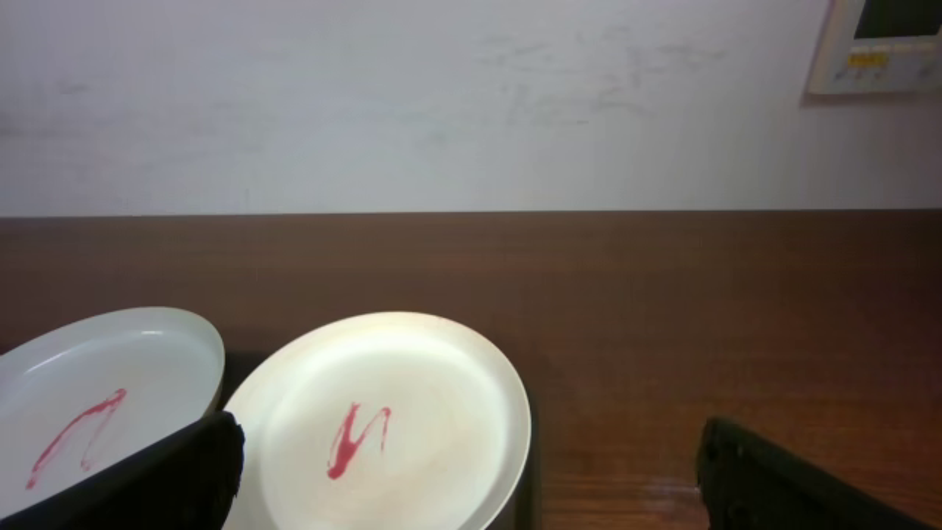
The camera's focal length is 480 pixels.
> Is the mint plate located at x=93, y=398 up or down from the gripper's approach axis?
Move down.
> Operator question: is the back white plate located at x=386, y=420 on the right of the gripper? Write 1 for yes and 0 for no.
0
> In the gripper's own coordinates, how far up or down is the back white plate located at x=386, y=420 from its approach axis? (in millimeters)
It's 153 mm down.
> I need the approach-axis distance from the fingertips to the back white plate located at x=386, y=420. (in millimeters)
About 170 mm, forward only.
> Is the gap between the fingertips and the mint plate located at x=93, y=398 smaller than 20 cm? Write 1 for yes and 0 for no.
0
